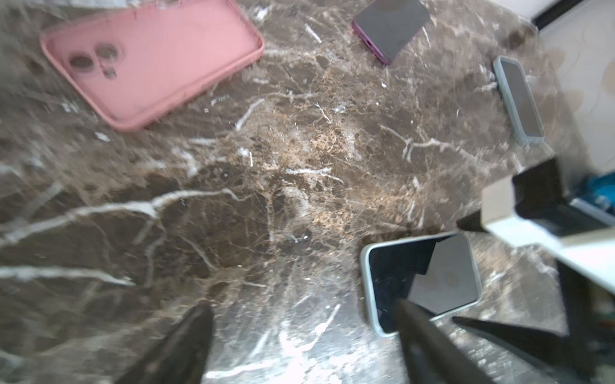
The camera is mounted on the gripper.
Prompt: distance left right from fingers to the soft pink silicone phone case at (139, 59)? Use a full sentence.
Response: Seen from the wrist camera, the soft pink silicone phone case at (139, 59) is offset from the fingertips by 12.9 cm left.

Prompt: How far above or below the gripper's pointing line is the soft pink silicone phone case at (139, 59) in the wrist camera image? Use a full sentence.
Response: In the tool frame, the up-or-down offset from the tool line to the soft pink silicone phone case at (139, 59) is 9.9 cm up.

Prompt: Tell me the along-axis distance from the gripper's tips to the soft pink silicone phone case at (139, 59). Use a full sentence.
Response: To be level with the soft pink silicone phone case at (139, 59), the gripper must still advance 13.8 cm.

